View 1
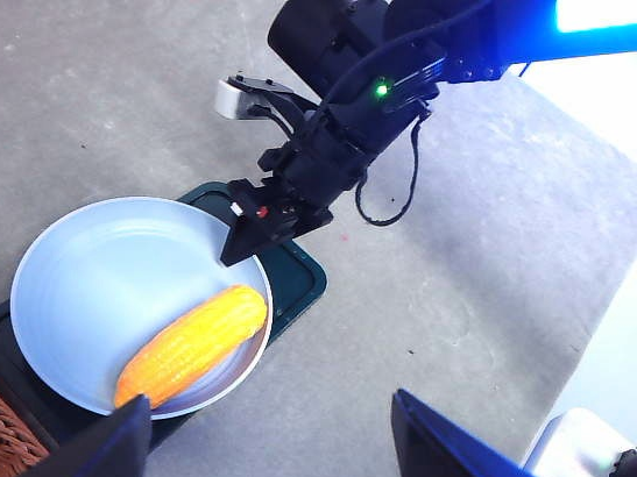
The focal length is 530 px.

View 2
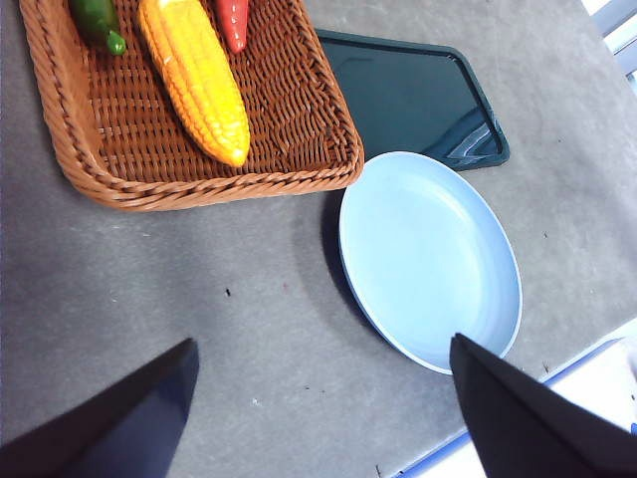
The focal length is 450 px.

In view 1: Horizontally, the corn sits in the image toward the left.
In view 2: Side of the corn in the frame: left.
